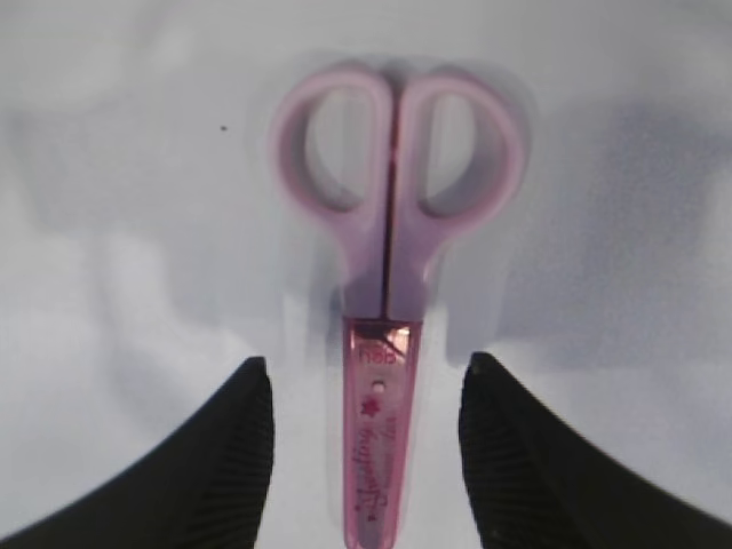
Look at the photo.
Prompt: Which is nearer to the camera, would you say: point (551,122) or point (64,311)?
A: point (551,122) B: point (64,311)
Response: A

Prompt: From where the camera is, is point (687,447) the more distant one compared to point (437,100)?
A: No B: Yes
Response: B

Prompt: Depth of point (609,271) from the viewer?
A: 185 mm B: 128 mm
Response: B

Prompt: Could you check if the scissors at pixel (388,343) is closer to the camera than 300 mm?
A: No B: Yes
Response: B

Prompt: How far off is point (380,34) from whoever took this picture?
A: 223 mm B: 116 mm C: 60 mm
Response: B

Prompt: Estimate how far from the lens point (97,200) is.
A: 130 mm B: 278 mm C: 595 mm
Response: A

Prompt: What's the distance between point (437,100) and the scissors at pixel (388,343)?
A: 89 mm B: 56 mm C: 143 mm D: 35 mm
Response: B

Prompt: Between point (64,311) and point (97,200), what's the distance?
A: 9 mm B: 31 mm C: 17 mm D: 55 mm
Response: B

